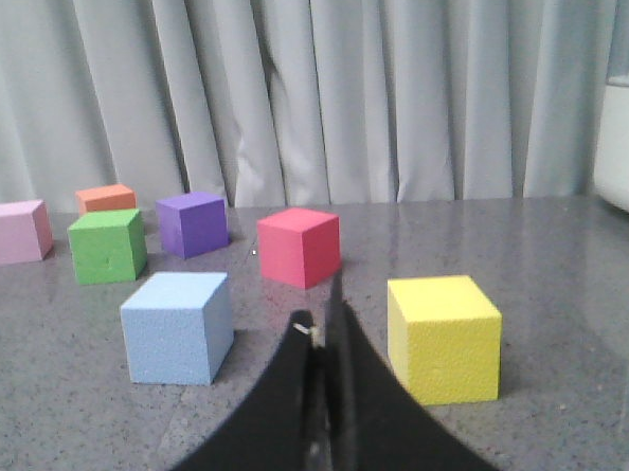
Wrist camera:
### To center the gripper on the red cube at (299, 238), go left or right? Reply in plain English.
I'd say left.

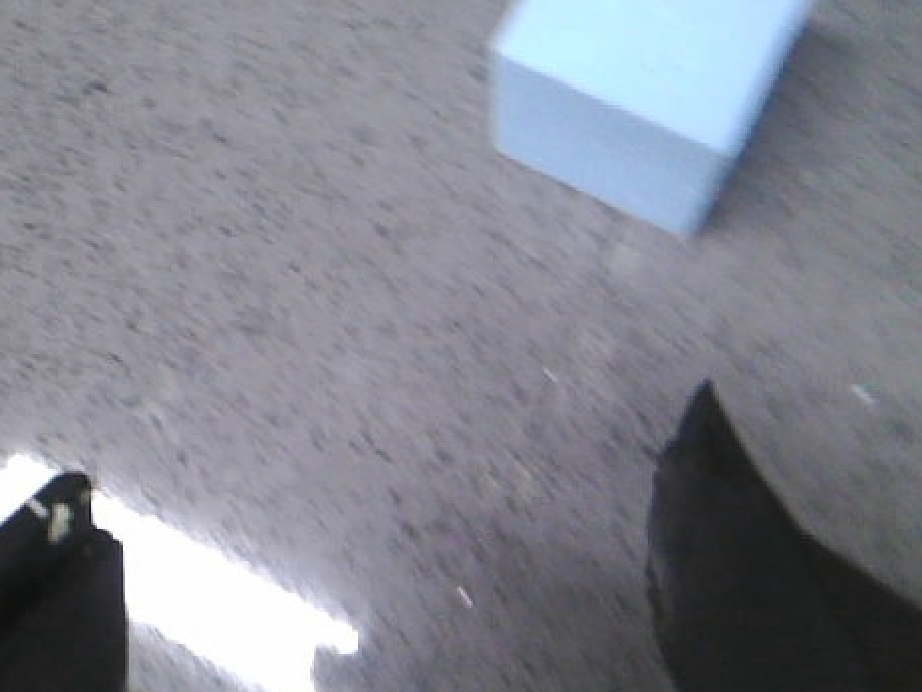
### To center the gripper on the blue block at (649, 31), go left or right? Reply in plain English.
I'd say right.

